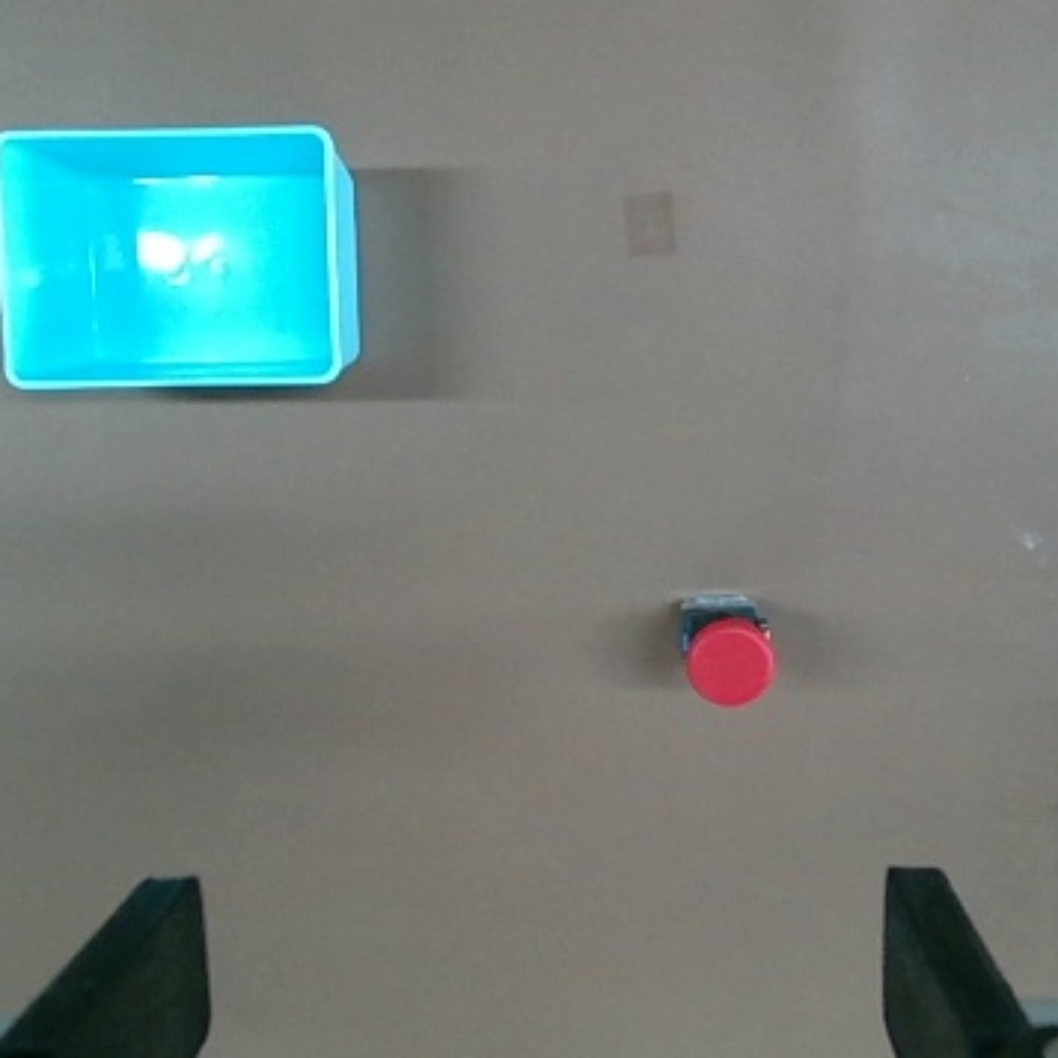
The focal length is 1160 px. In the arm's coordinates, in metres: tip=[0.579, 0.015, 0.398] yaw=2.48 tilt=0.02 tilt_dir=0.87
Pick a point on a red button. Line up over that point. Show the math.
Red button: at (732, 652)
Spot straight below the gripper: (605, 504)
Error right in the image ≈ 0.056 m
Error up in the image ≈ -0.057 m
Image right, in the arm's axes = (cos(yaw), sin(yaw)) = (cos(2.48), sin(2.48)) = (-0.789, 0.614)
Image up, in the arm's axes = (-sin(yaw), cos(yaw)) = (-0.614, -0.789)
Move = error right × image right + error up × image up = 0.056 × (-0.789, 0.614) + (-0.057) × (-0.614, -0.789) = (-0.009, 0.079) m
Target = tip + move = (0.579, 0.015) + (-0.009, 0.079) = (0.570, 0.094) m
Distance to move = √((-0.009)² + 0.079²) = 0.080 m
Lined up already (within 0.02 m)? 0.080 ≥ 0.02, so no
